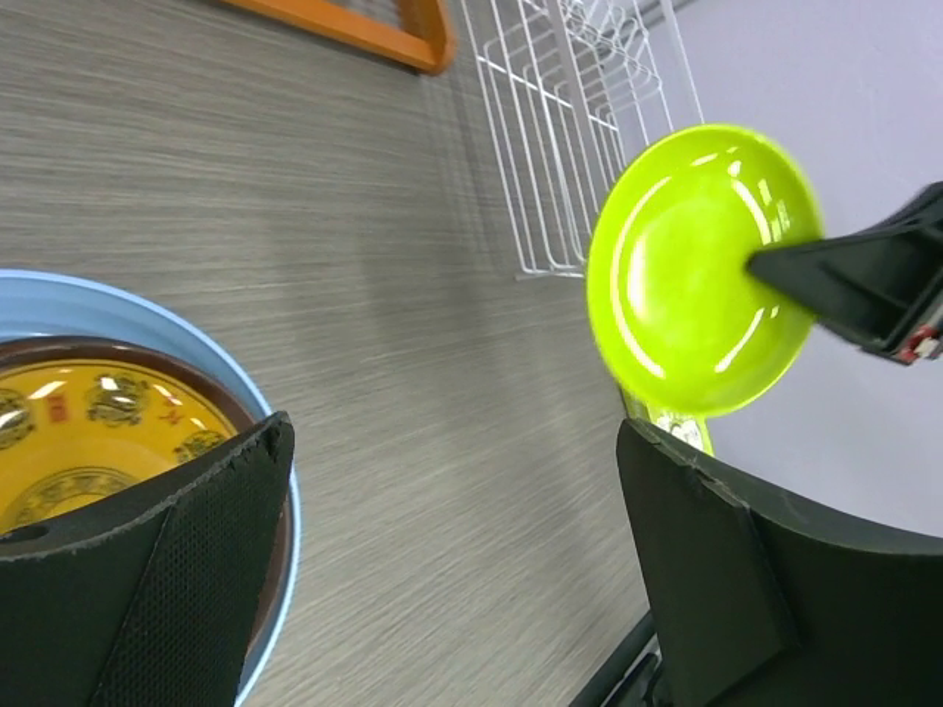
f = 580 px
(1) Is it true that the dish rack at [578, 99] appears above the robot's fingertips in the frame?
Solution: yes
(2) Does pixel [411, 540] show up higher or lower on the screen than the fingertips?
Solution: lower
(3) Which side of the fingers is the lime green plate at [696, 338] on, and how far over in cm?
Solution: right: 12.7cm
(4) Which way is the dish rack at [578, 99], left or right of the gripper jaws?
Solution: right
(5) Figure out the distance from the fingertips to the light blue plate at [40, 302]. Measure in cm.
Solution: 17.9cm
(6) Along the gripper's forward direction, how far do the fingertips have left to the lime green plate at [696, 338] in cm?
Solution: 12.8cm
